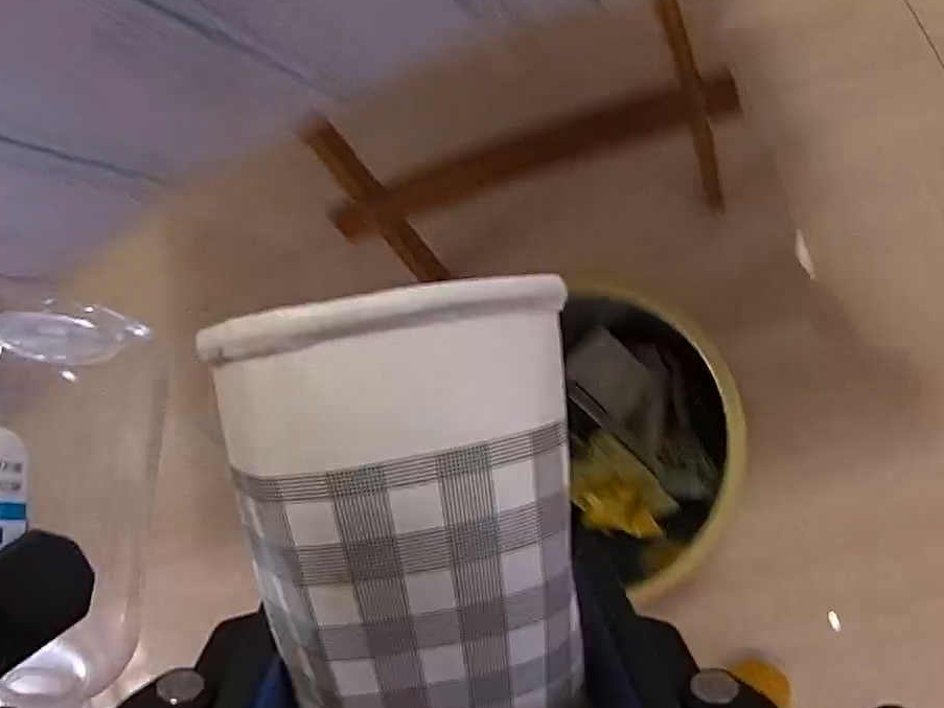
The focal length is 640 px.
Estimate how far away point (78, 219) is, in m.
0.25
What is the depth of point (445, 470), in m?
0.07
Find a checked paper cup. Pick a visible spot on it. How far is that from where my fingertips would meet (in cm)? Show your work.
Where the fingertips would meet: at (449, 573), depth ≈ 12.9 cm
Checked paper cup: at (392, 429), depth ≈ 6.9 cm
Forward = object depth - fingertip depth = 6.9 - 12.9 = -6.0 cm
Right of the fingertips ≈ -0.7 cm
Down from the fingertips ≈ -3.3 cm
Total distance = √(forward² + right² + down²) = √((-6.0)² + (-0.7)² + (-3.3)²) = 6.9 cm
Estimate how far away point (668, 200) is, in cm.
64.5
